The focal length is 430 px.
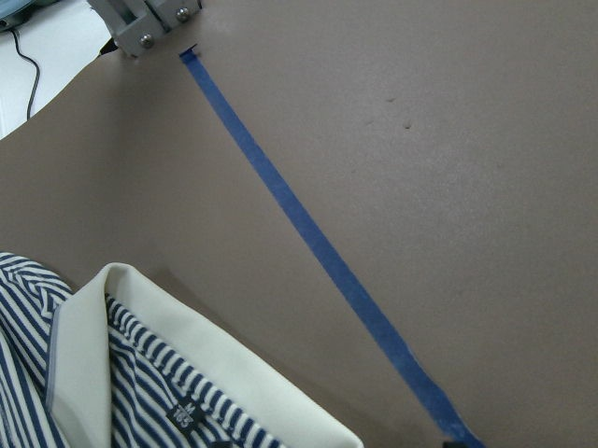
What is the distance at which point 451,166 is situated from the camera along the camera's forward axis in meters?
0.212

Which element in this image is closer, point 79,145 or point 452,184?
point 452,184

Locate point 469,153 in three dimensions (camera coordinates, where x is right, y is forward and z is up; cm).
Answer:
(8.3, 21.2, 3.4)

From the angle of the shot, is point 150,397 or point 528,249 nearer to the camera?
point 528,249

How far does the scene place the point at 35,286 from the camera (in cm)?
25.7

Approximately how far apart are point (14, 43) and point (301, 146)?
60.5 cm

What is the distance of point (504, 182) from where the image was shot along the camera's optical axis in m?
0.200

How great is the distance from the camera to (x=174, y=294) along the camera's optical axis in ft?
0.769

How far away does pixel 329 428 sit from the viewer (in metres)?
0.174

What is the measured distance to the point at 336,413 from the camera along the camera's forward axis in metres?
0.182

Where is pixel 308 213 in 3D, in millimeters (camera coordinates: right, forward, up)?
(5, 226, 5)

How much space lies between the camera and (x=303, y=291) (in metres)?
0.210

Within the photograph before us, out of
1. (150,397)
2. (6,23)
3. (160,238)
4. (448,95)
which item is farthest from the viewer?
(6,23)

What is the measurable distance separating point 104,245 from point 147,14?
6.51 inches

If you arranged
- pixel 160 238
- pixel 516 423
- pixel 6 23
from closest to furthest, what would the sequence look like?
pixel 516 423 → pixel 160 238 → pixel 6 23

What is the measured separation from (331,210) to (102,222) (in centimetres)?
14.9

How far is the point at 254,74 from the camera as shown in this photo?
28.3 centimetres

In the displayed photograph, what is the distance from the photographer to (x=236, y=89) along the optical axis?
0.282 metres

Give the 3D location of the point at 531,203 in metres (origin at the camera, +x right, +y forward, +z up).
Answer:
(0.103, 0.192, 0.008)

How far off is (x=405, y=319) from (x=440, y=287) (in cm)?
2.1

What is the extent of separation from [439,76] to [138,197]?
192 millimetres

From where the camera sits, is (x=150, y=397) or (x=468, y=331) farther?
(x=150, y=397)

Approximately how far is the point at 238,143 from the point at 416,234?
4.81 inches
